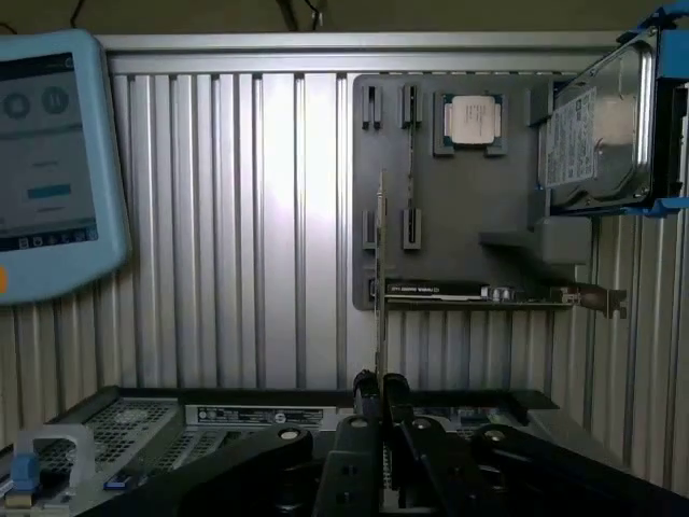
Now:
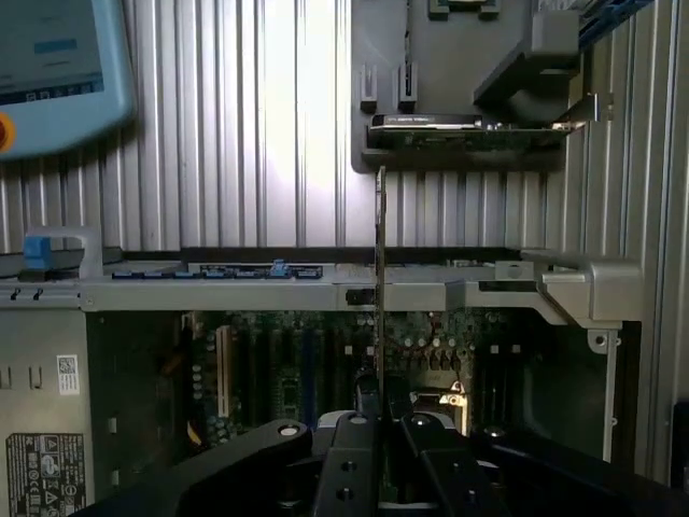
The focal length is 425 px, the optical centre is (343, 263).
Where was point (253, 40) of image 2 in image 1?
[252, 175]
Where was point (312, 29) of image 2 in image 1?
[313, 164]
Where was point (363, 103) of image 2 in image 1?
[365, 250]
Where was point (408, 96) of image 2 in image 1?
[411, 243]
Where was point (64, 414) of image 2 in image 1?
out of view
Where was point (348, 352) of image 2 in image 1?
hidden
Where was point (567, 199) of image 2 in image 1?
[574, 338]
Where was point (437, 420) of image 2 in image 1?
on the gripper
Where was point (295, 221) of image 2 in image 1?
[295, 359]
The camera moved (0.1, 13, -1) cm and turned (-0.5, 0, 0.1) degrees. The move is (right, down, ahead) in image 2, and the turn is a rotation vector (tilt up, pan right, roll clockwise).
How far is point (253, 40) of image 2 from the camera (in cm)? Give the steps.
Match in image 1: (252, 175)
Lens distortion: small
Without the rotation = (252, 175) rotated by (0.5, 0, -0.1) degrees = (252, 171)
Parallax in y = 171 - 40 = 131 px
Pixels from centre = 171 - 263 = -92 px
Depth = (focal length · move down - pixels from centre · move ahead) / parallax = (425 · 13 - (-92) · (-1)) / 131 = (5525 - 92) / 131 = 5433 / 131 = 41.5 cm
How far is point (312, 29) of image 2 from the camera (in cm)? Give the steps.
Match in image 1: (313, 164)
Lens distortion: small
Without the rotation = (313, 164) rotated by (0.5, 0, -0.1) degrees = (313, 160)
Parallax in y = 160 - 29 = 131 px
Pixels from centre = 160 - 263 = -103 px
Depth = (focal length · move down - pixels from centre · move ahead) / parallax = (425 · 13 - (-103) · (-1)) / 131 = (5525 - 103) / 131 = 5422 / 131 = 41.4 cm
